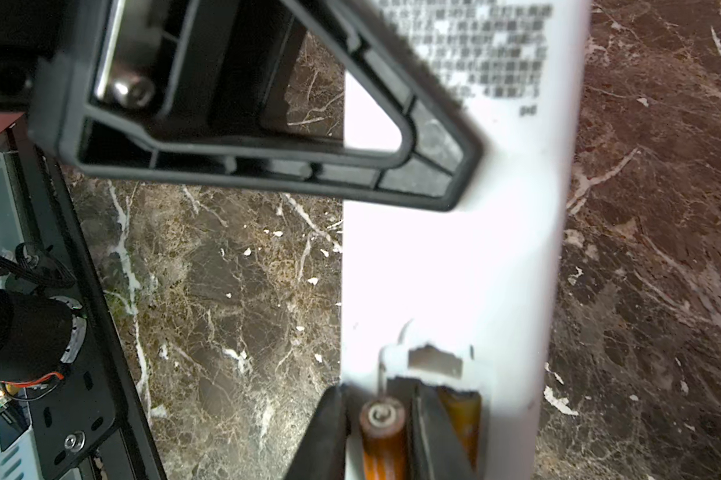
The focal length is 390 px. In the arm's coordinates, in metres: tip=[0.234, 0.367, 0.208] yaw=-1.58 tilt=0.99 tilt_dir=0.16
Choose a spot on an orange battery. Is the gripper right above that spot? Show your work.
Orange battery: at (383, 412)
Spot straight below the gripper: (372, 406)
Offset right in the image ≈ 0.005 m
Offset up in the image ≈ -0.001 m
Image right, in the arm's axes = (cos(yaw), sin(yaw)) = (cos(-1.58), sin(-1.58)) = (-0.009, -1.000)
Image up, in the arm's axes = (-sin(yaw), cos(yaw)) = (1.000, -0.009)
Move = offset right × image right + offset up × image up = 0.005 × (-0.009, -1.000) + (-0.001) × (1.000, -0.009) = (-0.001, -0.005) m
Target = tip + move = (0.234, 0.367) + (-0.001, -0.005) = (0.233, 0.362) m
Length of the move = √((-0.001)² + (-0.005)²) = 0.005 m
Lined up (within 0.02 m)? 0.005 < 0.02, so yes
